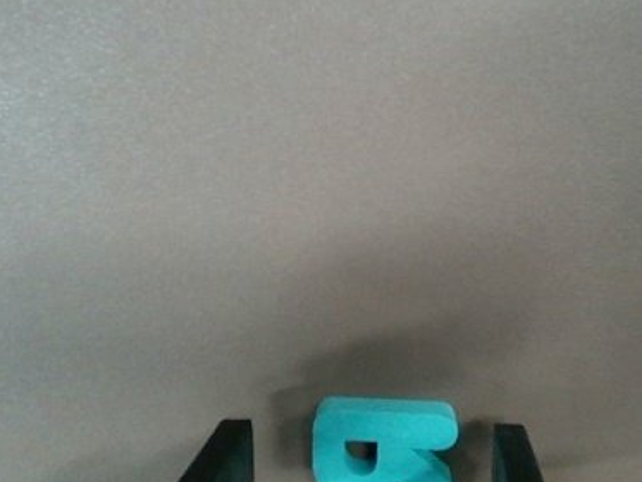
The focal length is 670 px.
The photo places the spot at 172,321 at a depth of 16.2 cm.
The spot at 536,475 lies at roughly 12.8 cm from the camera.
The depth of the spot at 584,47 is 13.3 cm.
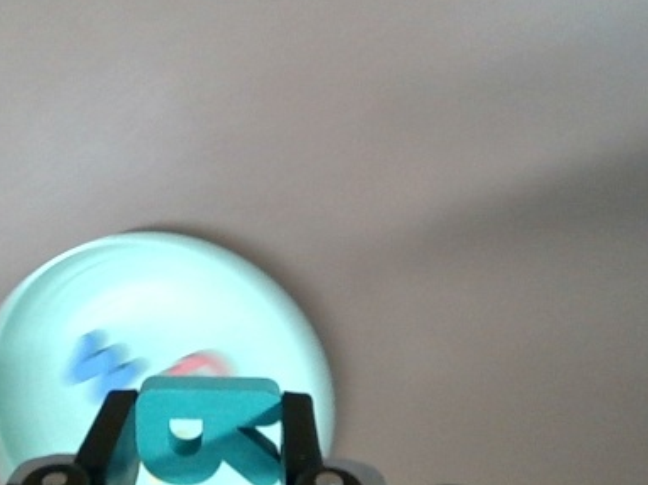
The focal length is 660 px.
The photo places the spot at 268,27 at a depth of 35.2 cm.
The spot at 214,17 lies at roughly 35.1 cm from the camera.
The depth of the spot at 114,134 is 36.4 cm.
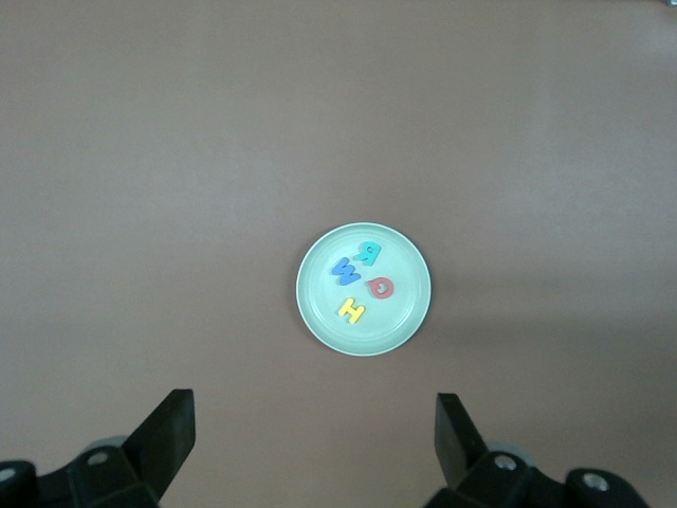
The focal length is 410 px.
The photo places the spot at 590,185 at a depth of 62.3 cm.
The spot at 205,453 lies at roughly 66.2 cm from the camera.
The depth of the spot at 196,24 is 61.3 cm.
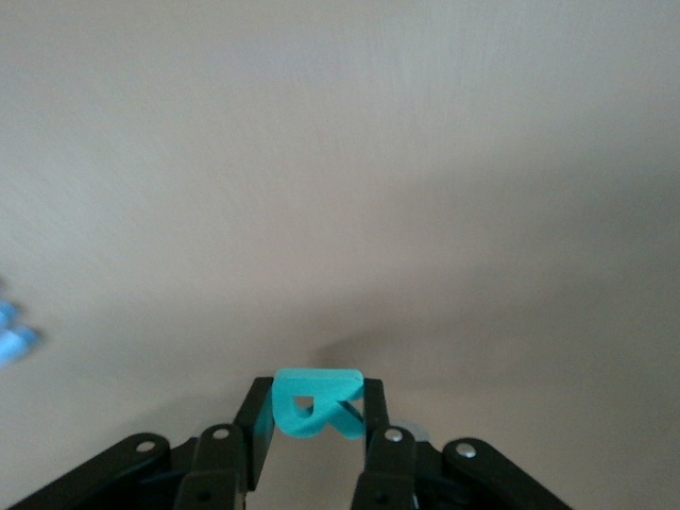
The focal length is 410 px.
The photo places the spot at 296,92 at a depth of 16.4 cm.
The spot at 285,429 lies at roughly 14.5 cm from the camera.
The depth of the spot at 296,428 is 14.4 cm.
